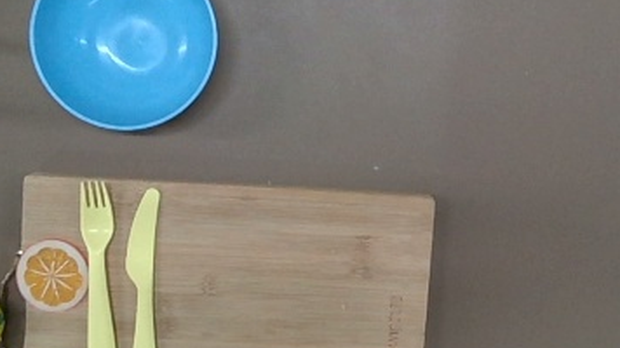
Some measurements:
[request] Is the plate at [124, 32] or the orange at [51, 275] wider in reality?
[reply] plate
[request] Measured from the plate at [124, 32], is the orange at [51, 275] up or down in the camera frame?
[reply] down
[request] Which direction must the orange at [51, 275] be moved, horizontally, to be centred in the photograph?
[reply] right
